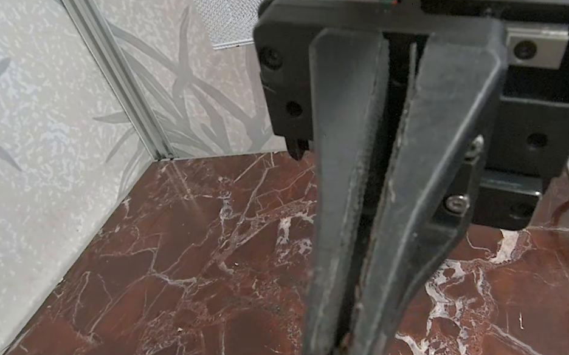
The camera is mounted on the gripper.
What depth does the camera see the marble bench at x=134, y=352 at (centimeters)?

49.3 cm.

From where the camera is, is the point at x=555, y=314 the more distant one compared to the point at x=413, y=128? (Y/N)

Y.

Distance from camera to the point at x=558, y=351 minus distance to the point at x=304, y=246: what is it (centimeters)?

-20.5 cm.

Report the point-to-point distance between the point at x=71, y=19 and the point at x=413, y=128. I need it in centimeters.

79.6 cm.

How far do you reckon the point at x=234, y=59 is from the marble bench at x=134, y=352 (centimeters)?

47.1 cm.

